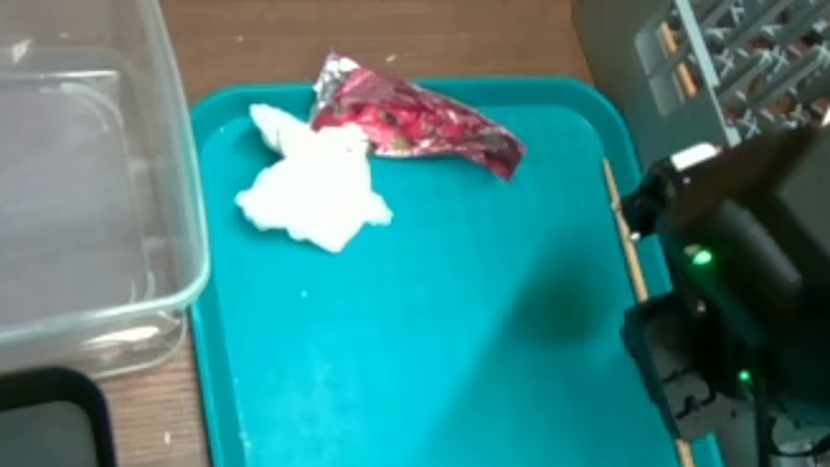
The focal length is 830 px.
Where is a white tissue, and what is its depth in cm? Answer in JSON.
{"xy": [313, 199], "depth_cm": 47.0}
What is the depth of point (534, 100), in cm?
57.1
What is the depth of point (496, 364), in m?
0.51
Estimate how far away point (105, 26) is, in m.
0.43
